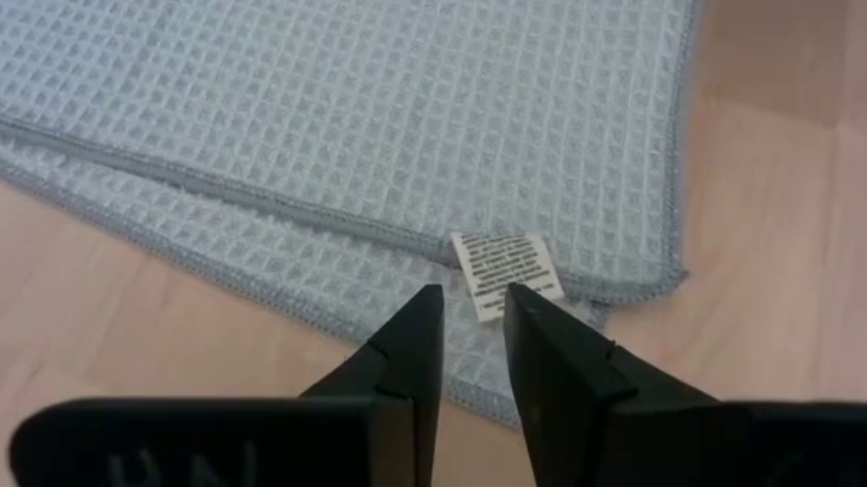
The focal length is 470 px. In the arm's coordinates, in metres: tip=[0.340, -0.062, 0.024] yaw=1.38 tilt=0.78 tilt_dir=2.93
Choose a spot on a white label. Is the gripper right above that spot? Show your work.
White label: pixel (506, 270)
Spot straight below the gripper: (459, 345)
Gap right in the picture ≈ 0.016 m
Gap up in the picture ≈ 0.022 m
Picture right, in the arm's axes = (cos(yaw), sin(yaw)) = (cos(1.38), sin(1.38)) = (0.190, 0.982)
Picture up, in the arm's axes = (-sin(yaw), cos(yaw)) = (-0.982, 0.190)
Move = gap right * picture right + gap up * picture up = 0.016 * (0.190, 0.982) + 0.022 * (-0.982, 0.190) = (-0.019, 0.020) m
Target = tip + move = (0.340, -0.062) + (-0.019, 0.020) = (0.321, -0.042) m
Distance to move = sqrt((-0.019)^2 + 0.020^2) = 0.028 m
Lined up (within 0.02 m)? 0.028 >= 0.02, so no
